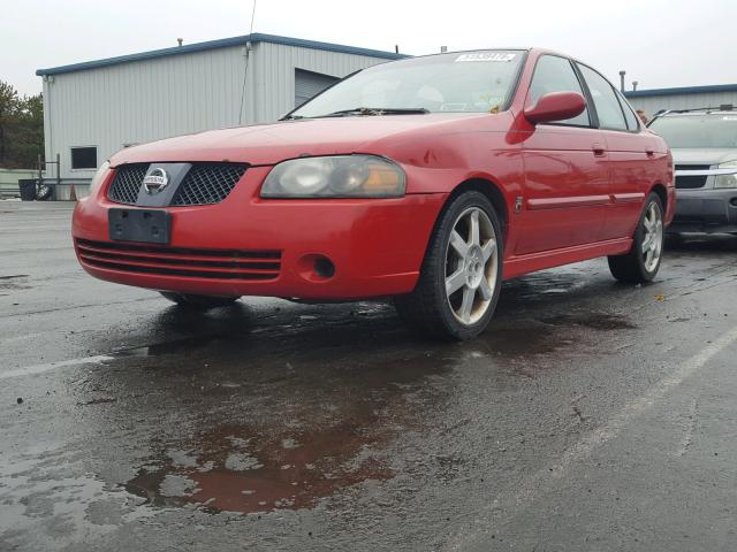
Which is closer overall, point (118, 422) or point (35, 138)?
point (118, 422)

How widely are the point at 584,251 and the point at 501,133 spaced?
1.38 m

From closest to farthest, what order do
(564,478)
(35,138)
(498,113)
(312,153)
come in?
(564,478) < (312,153) < (498,113) < (35,138)

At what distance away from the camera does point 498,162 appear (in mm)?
4371

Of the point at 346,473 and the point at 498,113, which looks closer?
the point at 346,473

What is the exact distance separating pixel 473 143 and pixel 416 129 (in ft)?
1.26

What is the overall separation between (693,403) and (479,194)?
1.50 meters

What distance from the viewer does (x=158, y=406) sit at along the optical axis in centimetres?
311

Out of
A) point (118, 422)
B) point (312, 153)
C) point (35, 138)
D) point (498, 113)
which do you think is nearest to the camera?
point (118, 422)

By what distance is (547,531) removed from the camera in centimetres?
212

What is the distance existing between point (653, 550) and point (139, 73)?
28217mm

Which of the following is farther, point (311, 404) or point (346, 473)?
point (311, 404)

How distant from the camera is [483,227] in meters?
4.39

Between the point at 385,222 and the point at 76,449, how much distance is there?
5.31 ft

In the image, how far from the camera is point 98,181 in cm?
436

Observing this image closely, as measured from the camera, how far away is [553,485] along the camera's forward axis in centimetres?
241

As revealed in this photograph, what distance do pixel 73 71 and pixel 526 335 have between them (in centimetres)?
2934

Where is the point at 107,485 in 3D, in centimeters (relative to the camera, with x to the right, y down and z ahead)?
(-71, 57, 235)

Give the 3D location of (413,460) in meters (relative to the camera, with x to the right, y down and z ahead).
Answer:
(0.14, 0.55, 2.60)

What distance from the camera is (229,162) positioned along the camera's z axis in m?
3.84

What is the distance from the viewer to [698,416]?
3074 millimetres

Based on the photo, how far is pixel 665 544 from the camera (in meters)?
2.05

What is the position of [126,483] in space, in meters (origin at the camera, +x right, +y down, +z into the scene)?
(-0.66, 0.57, 2.38)
